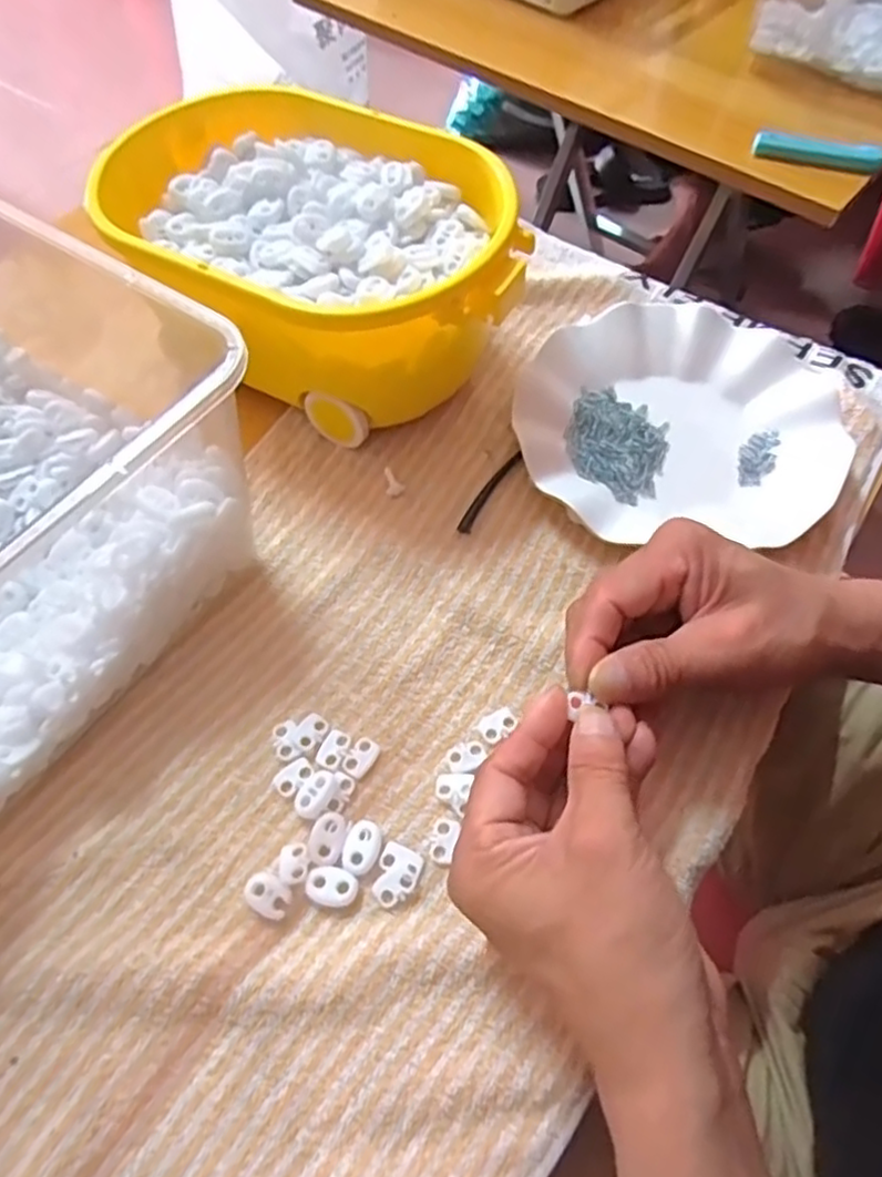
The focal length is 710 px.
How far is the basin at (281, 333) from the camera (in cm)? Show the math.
Edges: (160, 110), (446, 401)
Real size ≈ 24.1 cm
Size in the image = √((446 - 160)² + (401 - 110)²) = 408 px
Depth = focal length · real size / size in the image = 710 · 24.1 / 408 = 41.9 cm
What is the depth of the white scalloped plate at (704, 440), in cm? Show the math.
Edges: (518, 442), (855, 442)
Real size ≈ 19.8 cm
Size in the image = 855 - 518 = 337 px
Depth = focal length · real size / size in the image = 710 · 19.8 / 337 = 41.7 cm
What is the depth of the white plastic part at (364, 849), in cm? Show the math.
Edges: (371, 822), (352, 875)
Real size ≈ 2.5 cm
Size in the image = √((371 - 352)² + (875 - 822)²) = 56 px
Depth = focal length · real size / size in the image = 710 · 2.5 / 56 = 31.7 cm
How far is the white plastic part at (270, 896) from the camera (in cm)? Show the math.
Edges: (247, 880), (285, 914)
Real size ≈ 2.1 cm
Size in the image = √((285 - 247)² + (914 - 880)²) = 51 px
Depth = focal length · real size / size in the image = 710 · 2.1 / 51 = 29.2 cm
